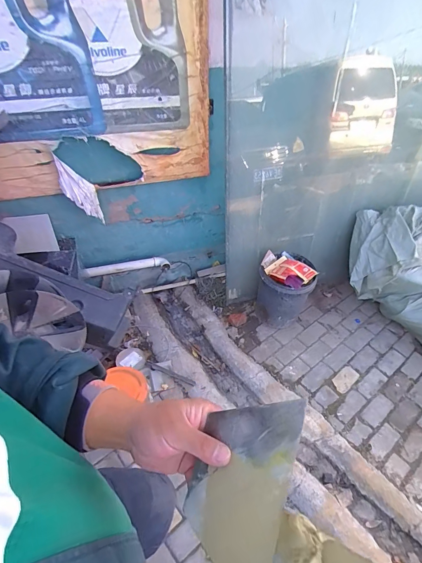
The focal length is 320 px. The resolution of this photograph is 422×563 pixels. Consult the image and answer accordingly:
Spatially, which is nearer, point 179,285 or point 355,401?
point 355,401

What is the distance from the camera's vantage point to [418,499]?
4.045ft

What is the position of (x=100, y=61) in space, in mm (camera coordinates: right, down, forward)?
(-430, -853, 1303)

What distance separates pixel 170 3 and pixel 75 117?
21.97 inches

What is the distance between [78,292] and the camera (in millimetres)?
1514

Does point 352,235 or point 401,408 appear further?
point 352,235

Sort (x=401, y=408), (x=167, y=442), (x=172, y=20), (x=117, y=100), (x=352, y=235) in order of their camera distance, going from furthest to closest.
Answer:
(x=352, y=235) → (x=401, y=408) → (x=117, y=100) → (x=172, y=20) → (x=167, y=442)

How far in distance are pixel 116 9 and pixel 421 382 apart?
6.984 feet

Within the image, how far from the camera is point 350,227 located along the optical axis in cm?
192.5

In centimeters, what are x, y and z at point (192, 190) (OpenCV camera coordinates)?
(-10.2, -49.6, 178.6)

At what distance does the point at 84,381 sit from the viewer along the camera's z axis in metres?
0.372

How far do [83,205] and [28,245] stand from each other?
358 mm

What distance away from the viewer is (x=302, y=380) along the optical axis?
5.249 ft

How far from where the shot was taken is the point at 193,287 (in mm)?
2043

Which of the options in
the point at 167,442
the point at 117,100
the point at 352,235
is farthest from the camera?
the point at 352,235

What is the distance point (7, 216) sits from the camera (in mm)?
1566

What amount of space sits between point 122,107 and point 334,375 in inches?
64.51

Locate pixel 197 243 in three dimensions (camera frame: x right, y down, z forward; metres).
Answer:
(-0.082, -0.233, 2.009)

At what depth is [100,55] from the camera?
4.170ft

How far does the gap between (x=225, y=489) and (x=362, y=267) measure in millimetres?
1766

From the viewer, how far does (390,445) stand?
54.66 inches

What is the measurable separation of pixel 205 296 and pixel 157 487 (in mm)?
1336

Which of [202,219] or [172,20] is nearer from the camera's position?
[172,20]
